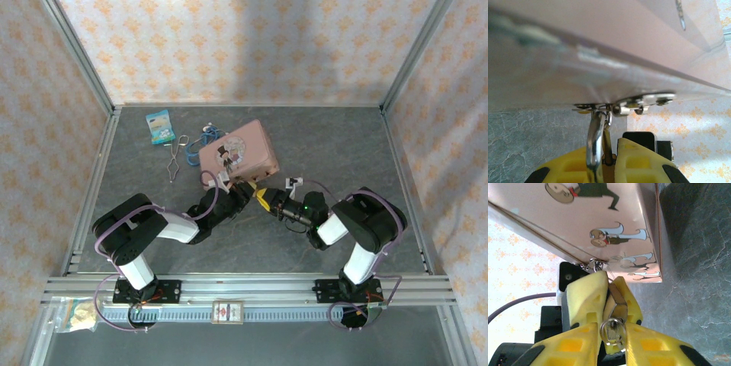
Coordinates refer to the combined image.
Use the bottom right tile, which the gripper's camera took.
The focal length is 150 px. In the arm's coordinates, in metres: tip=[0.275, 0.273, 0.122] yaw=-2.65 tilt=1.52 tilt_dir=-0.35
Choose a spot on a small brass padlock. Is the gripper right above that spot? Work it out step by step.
Small brass padlock: at (618, 296)
Where the gripper would land: (611, 329)
Gap right in the image: about 0.007 m
Gap up in the image: about 0.019 m
Image right, in the arm's axes = (cos(yaw), sin(yaw)) = (cos(-2.65), sin(-2.65)) = (-0.882, -0.472)
Image up, in the arm's axes = (-sin(yaw), cos(yaw)) = (0.472, -0.882)
Move = gap right * image right + gap up * image up = 0.007 * (-0.882, -0.472) + 0.019 * (0.472, -0.882) = (0.003, -0.020) m
Target = tip + move = (0.275, 0.273) + (0.003, -0.020) = (0.278, 0.253) m
Distance to move = sqrt(0.003^2 + (-0.020)^2) = 0.02022 m
Lined up (within 0.02 m)? 0.02022 >= 0.02, so no
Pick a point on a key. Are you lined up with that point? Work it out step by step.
Key: at (615, 329)
Where the gripper would land: (611, 329)
Gap right in the image: about -0.006 m (measured in the arm's xy plane; from this camera angle, the point appears right of the landing spot)
Gap up in the image: about 0.000 m
Image right, in the arm's axes = (cos(yaw), sin(yaw)) = (cos(-2.65), sin(-2.65)) = (-0.882, -0.472)
Image up, in the arm's axes = (-sin(yaw), cos(yaw)) = (0.472, -0.882)
Move = gap right * image right + gap up * image up = -0.006 * (-0.882, -0.472) + 0.000 * (0.472, -0.882) = (0.005, 0.003) m
Target = tip + move = (0.275, 0.273) + (0.005, 0.003) = (0.280, 0.276) m
Distance to move = sqrt(0.005^2 + 0.003^2) = 0.006 m
Lined up (within 0.02 m)? 0.006 < 0.02, so yes
